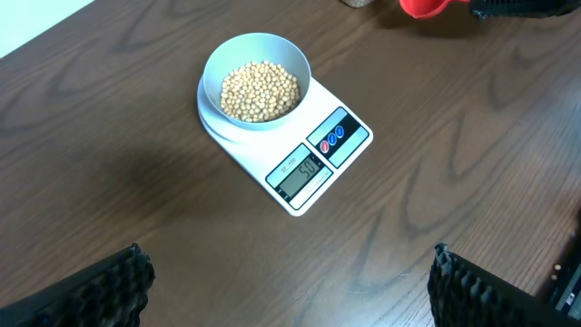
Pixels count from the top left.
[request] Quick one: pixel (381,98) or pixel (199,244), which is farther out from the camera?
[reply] Pixel (381,98)
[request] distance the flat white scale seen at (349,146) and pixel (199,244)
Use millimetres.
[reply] 220 mm
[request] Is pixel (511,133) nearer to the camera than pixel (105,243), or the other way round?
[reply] Pixel (105,243)
